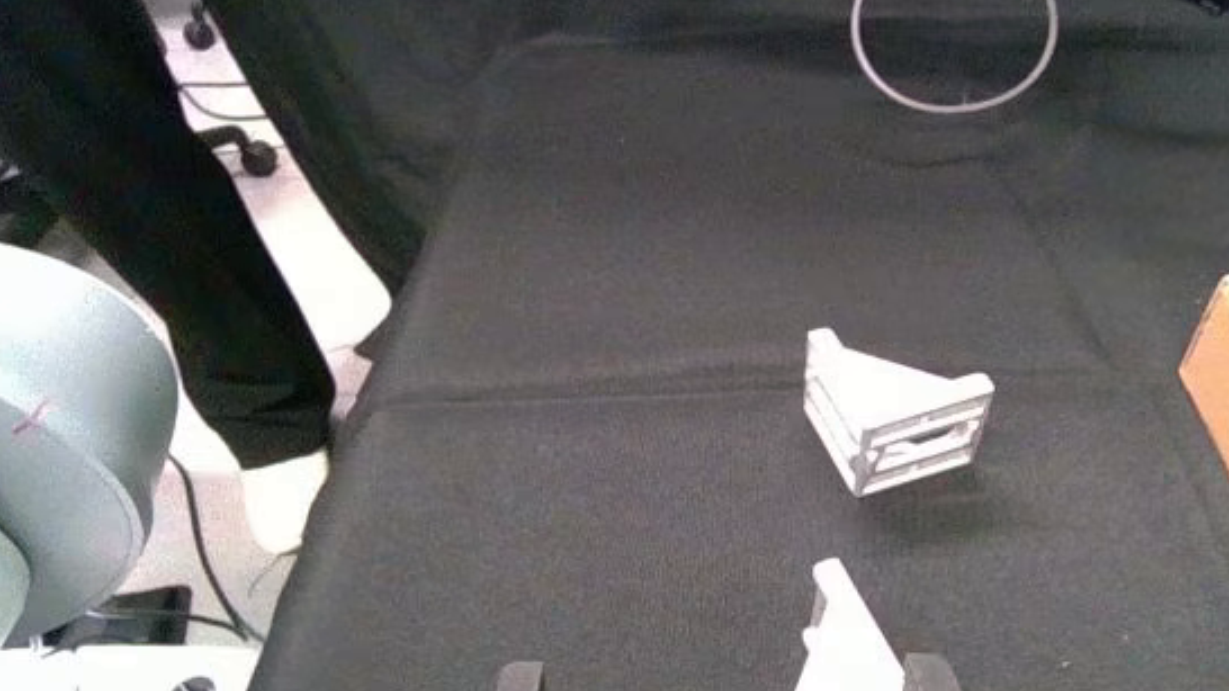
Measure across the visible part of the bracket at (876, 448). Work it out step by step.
Real size: about 4.1 cm
Edges: (862, 495), (901, 366)
Apparent size = sqrt((901 - 862)^2 + (495 - 366)^2) = 135 px
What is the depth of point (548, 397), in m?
0.30
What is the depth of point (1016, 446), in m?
0.27
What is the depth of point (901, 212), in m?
0.36
